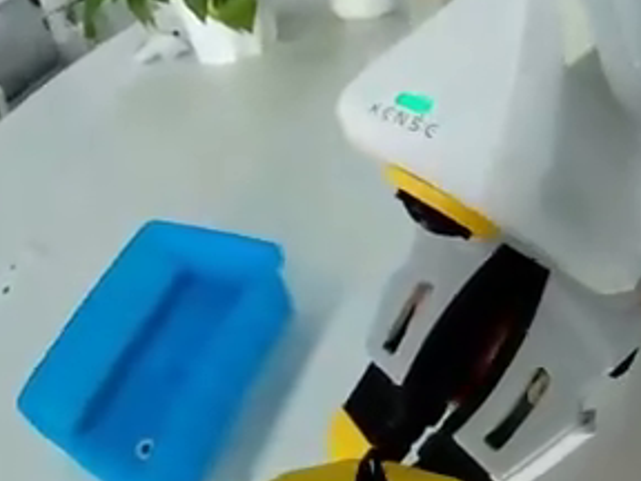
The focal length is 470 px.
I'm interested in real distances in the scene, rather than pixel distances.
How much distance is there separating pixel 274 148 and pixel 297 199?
91 millimetres

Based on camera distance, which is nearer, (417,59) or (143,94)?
(417,59)

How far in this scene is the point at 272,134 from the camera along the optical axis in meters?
0.481

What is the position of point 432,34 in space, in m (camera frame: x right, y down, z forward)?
(0.022, -0.042, 0.087)

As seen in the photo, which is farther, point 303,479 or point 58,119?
point 58,119

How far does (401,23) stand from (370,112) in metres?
0.626

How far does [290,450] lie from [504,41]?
0.775 ft

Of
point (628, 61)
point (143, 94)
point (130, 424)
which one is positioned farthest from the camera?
point (143, 94)

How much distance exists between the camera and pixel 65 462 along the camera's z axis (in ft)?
0.871

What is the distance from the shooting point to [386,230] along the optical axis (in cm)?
34.7

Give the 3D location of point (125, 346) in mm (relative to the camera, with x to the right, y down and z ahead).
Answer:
(-142, 76, 314)

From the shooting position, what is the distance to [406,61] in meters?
0.088

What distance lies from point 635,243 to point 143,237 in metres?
0.311

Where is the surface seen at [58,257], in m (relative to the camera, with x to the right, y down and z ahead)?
(-0.266, 0.018, 0.423)

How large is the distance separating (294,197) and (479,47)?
0.324 meters

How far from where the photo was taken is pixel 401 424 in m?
0.149

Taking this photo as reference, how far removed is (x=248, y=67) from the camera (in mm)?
625

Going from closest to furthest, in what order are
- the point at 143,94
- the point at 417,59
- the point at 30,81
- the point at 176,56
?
the point at 417,59 < the point at 143,94 < the point at 176,56 < the point at 30,81

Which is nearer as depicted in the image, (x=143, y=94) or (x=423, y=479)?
(x=423, y=479)

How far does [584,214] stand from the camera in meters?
0.073

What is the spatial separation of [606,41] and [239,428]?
266 mm

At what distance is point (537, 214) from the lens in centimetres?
7.4

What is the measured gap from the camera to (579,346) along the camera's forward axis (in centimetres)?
11.1
